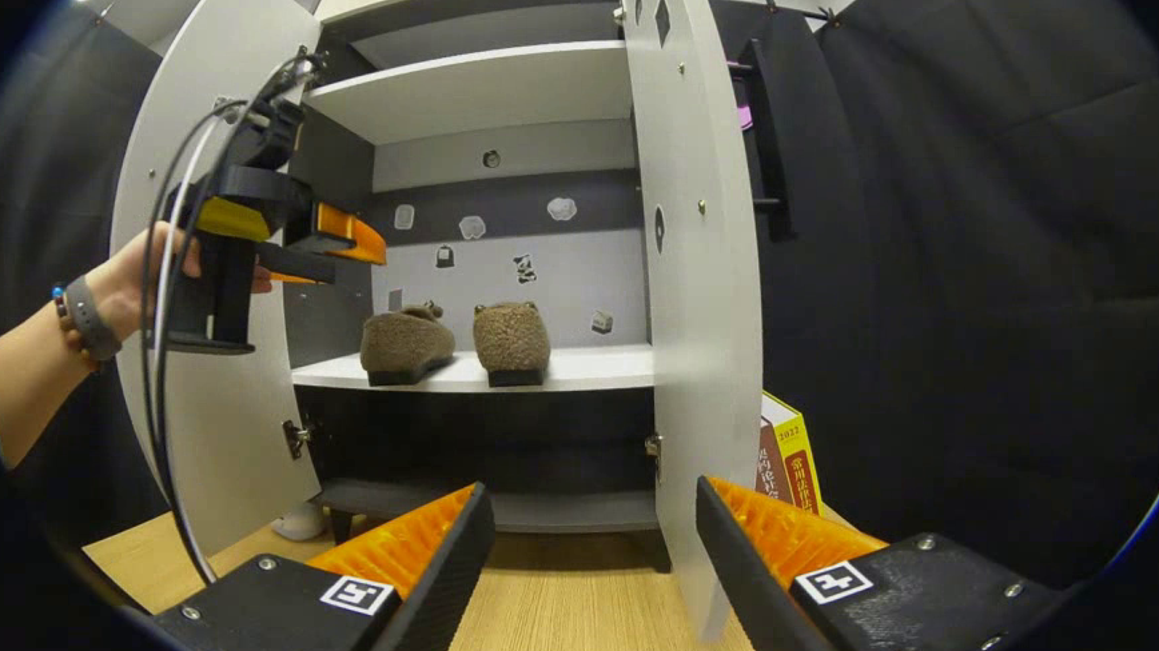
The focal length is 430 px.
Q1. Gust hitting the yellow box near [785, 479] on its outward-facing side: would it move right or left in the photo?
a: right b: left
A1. b: left

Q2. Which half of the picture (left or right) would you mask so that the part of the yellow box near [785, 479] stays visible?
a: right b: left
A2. b: left

